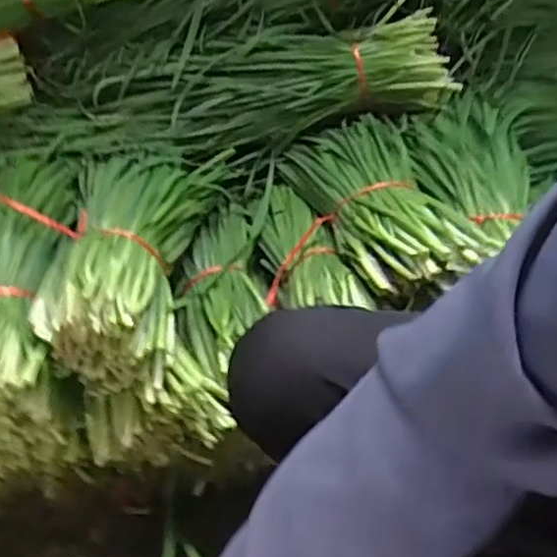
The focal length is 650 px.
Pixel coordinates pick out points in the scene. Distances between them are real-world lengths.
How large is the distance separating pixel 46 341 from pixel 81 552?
358mm

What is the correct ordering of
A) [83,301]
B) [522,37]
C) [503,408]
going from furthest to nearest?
1. [522,37]
2. [83,301]
3. [503,408]

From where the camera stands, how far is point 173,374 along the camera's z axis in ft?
1.779

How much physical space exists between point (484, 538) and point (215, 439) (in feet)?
0.918

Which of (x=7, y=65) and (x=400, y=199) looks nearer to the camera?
(x=400, y=199)

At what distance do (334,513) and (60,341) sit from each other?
0.289 metres

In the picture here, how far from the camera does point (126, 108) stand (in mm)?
731

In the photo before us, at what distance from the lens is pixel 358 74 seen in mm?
802

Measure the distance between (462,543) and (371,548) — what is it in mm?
54

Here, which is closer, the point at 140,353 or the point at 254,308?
the point at 140,353

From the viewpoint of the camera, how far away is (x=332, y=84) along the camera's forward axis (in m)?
0.791

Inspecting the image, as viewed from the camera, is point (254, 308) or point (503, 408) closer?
point (503, 408)

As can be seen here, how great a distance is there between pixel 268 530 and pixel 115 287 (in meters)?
0.268

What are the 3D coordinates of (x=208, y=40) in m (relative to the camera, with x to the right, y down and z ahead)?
(-0.085, -0.288, 0.784)

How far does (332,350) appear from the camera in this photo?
446mm

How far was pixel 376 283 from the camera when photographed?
61.7cm

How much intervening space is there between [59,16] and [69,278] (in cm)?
38.0

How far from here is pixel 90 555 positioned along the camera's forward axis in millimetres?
744

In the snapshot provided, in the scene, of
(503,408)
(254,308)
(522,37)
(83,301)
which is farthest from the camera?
(522,37)

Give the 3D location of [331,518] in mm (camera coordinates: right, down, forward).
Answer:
(25, 114, 308)

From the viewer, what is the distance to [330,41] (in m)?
0.790

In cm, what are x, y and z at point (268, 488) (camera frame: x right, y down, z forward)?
(-0.5, 11.0, 33.6)

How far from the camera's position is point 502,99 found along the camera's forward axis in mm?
918
